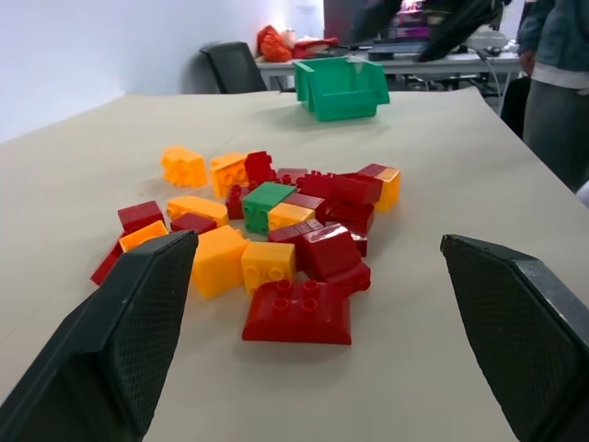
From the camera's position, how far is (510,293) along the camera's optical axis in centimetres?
7.1

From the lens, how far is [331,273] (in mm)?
220

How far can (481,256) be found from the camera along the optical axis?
0.268 feet

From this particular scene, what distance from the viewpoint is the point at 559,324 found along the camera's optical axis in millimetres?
61

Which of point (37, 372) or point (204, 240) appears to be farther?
point (204, 240)

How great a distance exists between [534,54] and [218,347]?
1.132m

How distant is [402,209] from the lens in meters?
0.321

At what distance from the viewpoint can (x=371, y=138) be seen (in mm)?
512

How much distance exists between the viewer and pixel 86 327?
6.0 centimetres

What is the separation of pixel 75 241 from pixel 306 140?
326 millimetres

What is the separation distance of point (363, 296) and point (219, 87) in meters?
1.105

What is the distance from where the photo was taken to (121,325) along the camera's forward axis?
6.0 centimetres

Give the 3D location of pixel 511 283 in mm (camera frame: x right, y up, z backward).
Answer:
(43, -12, -71)

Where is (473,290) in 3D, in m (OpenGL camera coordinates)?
(0.043, -0.016, -0.086)

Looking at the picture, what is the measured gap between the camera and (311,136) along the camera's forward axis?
1.752ft

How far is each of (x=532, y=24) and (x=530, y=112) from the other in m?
0.231

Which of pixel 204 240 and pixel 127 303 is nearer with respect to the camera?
pixel 127 303

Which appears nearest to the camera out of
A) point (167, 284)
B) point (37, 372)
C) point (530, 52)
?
point (37, 372)

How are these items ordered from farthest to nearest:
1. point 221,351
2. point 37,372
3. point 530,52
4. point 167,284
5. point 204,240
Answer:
point 530,52
point 204,240
point 221,351
point 167,284
point 37,372

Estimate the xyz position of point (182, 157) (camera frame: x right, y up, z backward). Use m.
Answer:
(-0.120, 0.071, -0.394)

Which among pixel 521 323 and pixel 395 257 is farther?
pixel 395 257

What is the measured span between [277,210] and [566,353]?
220 millimetres

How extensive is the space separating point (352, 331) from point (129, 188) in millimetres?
306
